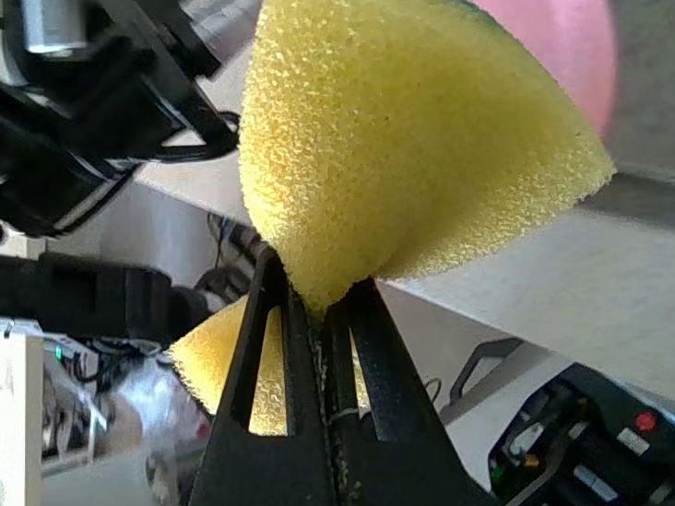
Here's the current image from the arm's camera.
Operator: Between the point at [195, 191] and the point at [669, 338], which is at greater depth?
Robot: the point at [195, 191]
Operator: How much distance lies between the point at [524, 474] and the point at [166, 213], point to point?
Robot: around 164.7 centimetres
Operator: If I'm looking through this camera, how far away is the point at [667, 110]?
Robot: around 59.9 centimetres
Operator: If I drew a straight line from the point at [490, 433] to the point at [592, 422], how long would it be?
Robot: around 18.4 centimetres
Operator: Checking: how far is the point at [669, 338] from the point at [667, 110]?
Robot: around 29.3 centimetres
